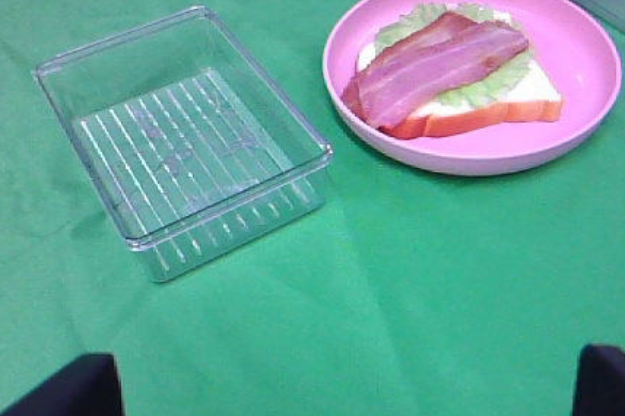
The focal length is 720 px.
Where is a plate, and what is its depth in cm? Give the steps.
Location: (576, 51)
Edges: (322, 64), (620, 84)
Apparent size = √((620 - 322)² + (84 - 64)²) = 299 px
Actual size ≈ 20.8 cm
Depth = focal length × actual size / apparent size = 720 × 20.8 / 299 = 50.1 cm
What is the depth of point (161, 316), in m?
0.42
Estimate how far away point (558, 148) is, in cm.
46.4
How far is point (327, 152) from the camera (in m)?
0.44
